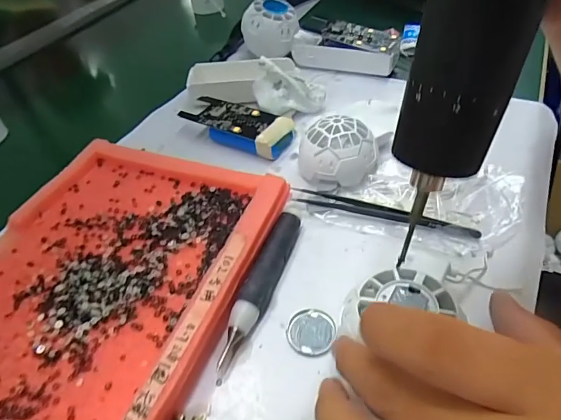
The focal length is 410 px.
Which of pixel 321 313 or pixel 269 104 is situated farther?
pixel 269 104

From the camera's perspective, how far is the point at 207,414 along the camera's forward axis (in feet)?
0.690

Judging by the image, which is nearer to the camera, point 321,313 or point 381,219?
point 321,313

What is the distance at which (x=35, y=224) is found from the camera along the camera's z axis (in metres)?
0.298

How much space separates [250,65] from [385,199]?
0.213 metres

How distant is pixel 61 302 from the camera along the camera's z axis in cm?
25.2

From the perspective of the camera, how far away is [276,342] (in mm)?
234

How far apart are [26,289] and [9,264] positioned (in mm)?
29

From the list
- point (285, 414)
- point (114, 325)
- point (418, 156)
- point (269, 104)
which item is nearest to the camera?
point (418, 156)

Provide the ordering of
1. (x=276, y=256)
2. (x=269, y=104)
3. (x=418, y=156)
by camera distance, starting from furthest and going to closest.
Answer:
(x=269, y=104)
(x=276, y=256)
(x=418, y=156)

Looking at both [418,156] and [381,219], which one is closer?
[418,156]

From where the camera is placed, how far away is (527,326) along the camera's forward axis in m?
0.163

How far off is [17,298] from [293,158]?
221 millimetres

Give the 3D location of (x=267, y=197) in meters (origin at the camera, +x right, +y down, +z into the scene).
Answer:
(-0.008, -0.008, 0.268)

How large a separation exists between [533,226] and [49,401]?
30.0 cm

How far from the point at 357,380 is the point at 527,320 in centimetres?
7.3

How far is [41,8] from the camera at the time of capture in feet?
3.454

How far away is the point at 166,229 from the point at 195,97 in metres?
0.175

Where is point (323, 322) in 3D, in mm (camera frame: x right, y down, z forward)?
(25, 65, 238)

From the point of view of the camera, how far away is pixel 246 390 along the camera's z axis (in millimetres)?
219

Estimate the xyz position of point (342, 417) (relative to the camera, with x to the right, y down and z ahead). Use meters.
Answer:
(0.022, 0.074, 0.147)

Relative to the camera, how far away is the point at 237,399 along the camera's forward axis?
21.6 centimetres
